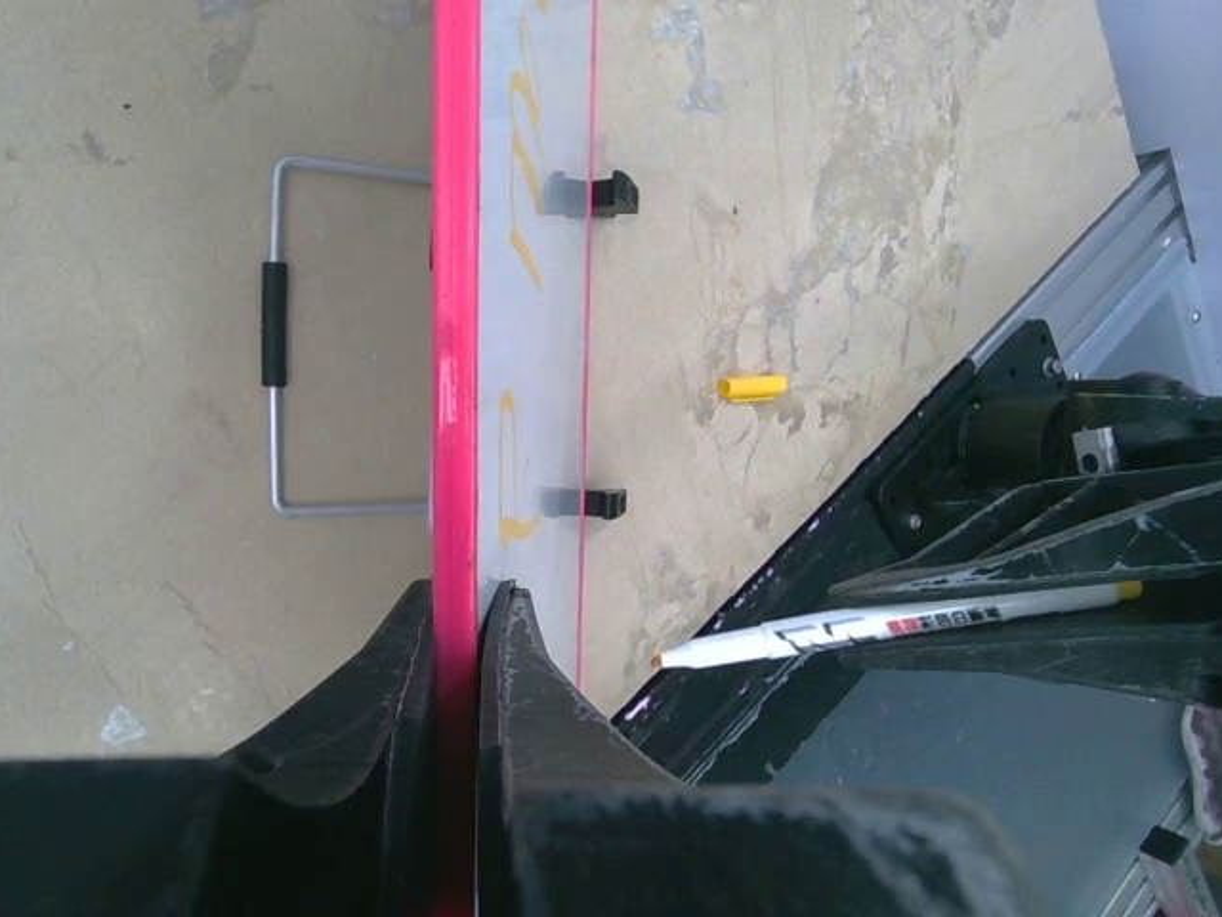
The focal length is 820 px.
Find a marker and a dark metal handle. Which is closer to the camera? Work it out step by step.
Marker: pixel (816, 631), depth ~ 21.3 cm
Dark metal handle: pixel (275, 272), depth ~ 34.6 cm
Compare the depths: 21.3 < 34.6
Closer: marker
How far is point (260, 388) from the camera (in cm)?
35.0
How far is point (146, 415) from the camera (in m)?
0.331
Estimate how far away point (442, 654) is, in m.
0.108
